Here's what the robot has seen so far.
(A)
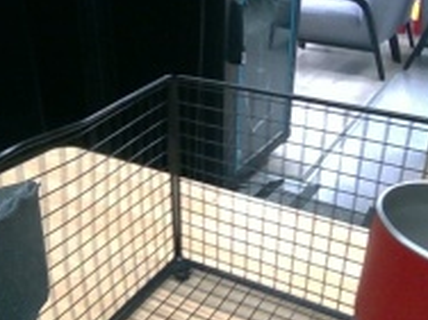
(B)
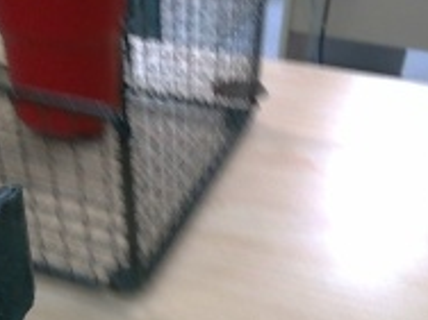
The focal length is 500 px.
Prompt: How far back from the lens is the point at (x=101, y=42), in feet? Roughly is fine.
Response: 1 ft

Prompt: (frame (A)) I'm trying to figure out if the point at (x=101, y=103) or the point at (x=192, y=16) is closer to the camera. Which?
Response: the point at (x=192, y=16)

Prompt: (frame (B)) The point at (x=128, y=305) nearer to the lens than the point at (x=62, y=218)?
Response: yep

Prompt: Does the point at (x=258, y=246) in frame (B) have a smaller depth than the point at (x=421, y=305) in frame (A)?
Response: nope

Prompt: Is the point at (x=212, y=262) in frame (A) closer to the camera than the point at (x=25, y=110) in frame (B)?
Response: nope

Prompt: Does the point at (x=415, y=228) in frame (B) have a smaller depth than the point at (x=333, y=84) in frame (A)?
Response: yep

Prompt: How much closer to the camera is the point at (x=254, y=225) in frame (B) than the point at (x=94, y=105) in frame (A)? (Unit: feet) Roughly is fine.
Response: 4 ft

